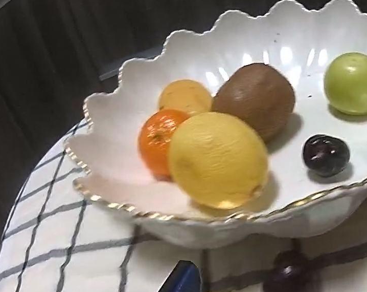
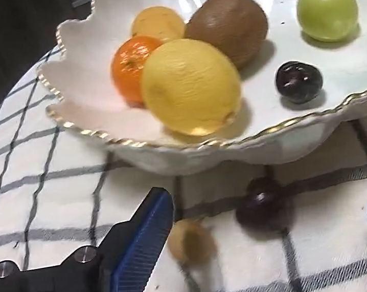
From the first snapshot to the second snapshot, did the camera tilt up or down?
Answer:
down
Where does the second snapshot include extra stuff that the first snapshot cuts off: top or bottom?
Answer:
bottom
